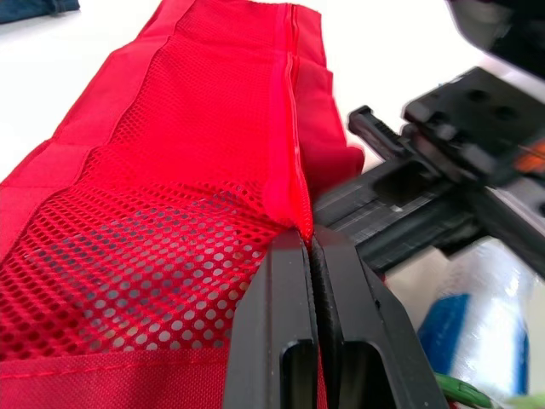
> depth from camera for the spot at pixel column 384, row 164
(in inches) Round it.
5 in
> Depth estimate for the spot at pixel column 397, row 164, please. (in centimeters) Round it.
13 cm
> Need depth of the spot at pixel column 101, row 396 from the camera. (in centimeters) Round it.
8 cm
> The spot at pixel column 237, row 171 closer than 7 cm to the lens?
no
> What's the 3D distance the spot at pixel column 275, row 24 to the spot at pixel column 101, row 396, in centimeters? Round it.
30 cm
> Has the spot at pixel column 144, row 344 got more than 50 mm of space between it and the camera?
yes
